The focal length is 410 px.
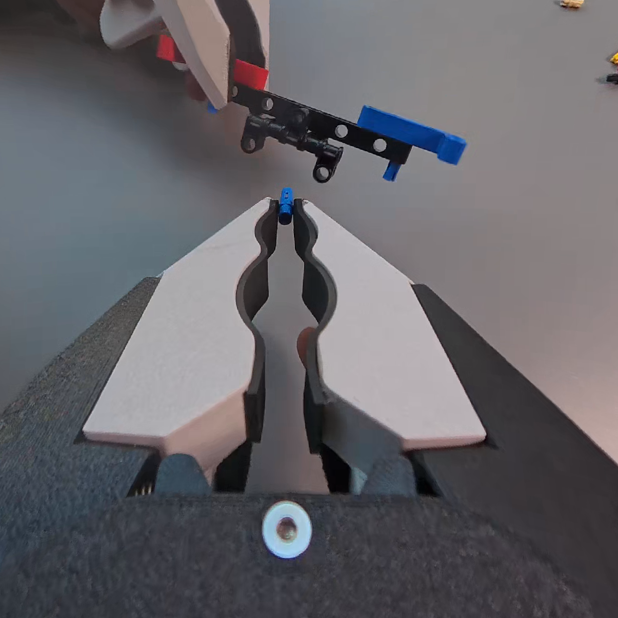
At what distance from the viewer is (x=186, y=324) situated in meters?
0.084

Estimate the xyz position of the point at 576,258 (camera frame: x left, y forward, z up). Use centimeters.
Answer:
(-12.0, 19.2, 2.6)

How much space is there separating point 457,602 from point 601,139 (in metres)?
0.248

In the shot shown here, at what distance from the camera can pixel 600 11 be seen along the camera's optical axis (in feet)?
0.816

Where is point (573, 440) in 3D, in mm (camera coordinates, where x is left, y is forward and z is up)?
(-40, 70, -19)

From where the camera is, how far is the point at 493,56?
0.231m

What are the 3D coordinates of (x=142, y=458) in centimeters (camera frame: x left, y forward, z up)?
(2.5, 6.4, -2.1)

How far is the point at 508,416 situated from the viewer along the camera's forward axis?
0.072m

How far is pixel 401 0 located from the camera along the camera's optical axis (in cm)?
24.3

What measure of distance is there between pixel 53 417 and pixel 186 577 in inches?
1.36

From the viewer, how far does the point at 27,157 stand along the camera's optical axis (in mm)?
189

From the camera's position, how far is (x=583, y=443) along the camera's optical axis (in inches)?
2.74

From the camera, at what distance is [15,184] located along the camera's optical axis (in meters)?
0.184

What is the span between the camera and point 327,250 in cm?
10.5
